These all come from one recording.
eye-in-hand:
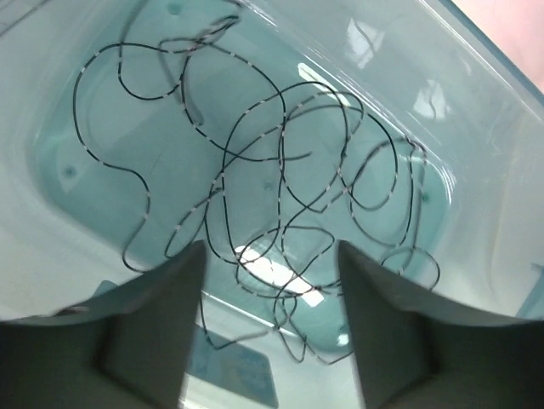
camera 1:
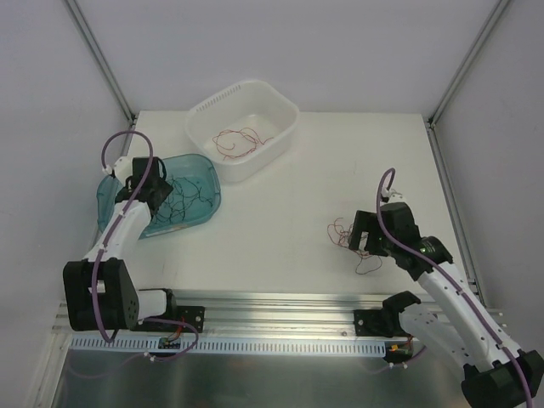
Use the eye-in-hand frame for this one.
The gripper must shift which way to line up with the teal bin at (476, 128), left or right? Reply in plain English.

Right, judging by the image.

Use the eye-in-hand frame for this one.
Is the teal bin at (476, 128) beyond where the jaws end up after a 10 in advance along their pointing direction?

no

